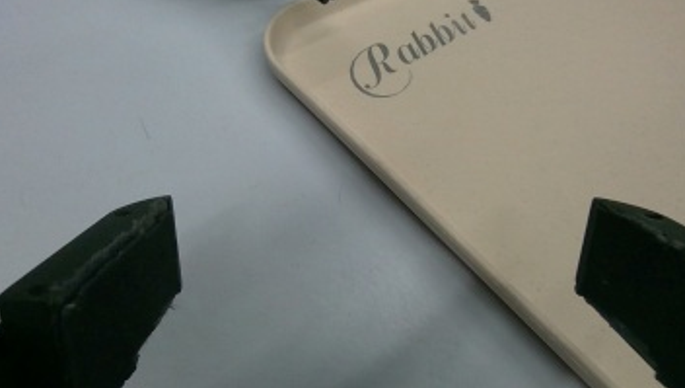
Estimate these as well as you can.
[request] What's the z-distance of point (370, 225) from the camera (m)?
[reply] Point (370, 225) lies at roughly 0.159 m from the camera.
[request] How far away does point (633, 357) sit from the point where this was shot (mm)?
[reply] In this image, the depth of point (633, 357) is roughly 139 mm.
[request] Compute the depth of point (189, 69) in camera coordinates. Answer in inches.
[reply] From the lens, point (189, 69) is about 7.7 in away.
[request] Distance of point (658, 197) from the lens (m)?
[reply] The z-distance from the camera to point (658, 197) is 0.174 m.
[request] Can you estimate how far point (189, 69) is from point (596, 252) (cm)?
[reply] Measured in 3D, the distance from point (596, 252) to point (189, 69) is 17.9 cm.
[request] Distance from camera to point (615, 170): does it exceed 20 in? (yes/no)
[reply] no
